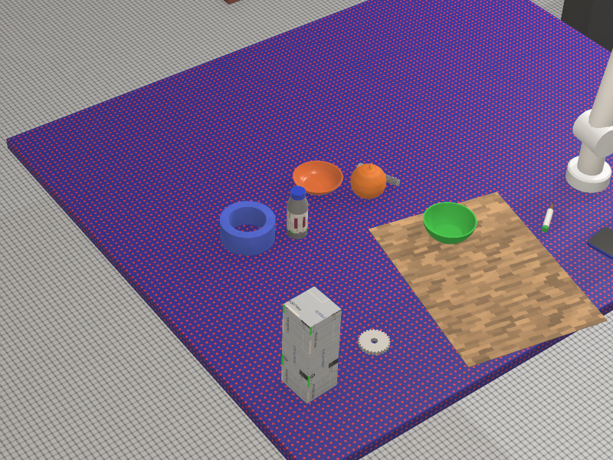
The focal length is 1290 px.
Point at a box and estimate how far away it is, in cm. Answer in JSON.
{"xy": [310, 344], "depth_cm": 220.6}
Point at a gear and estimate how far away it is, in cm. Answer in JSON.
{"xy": [372, 346], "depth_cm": 240.2}
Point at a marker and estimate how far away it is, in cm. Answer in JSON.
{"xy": [548, 218], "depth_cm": 267.8}
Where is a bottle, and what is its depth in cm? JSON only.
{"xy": [297, 213], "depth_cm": 258.4}
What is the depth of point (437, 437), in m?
3.251
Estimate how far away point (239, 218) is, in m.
2.644
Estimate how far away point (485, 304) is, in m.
2.503
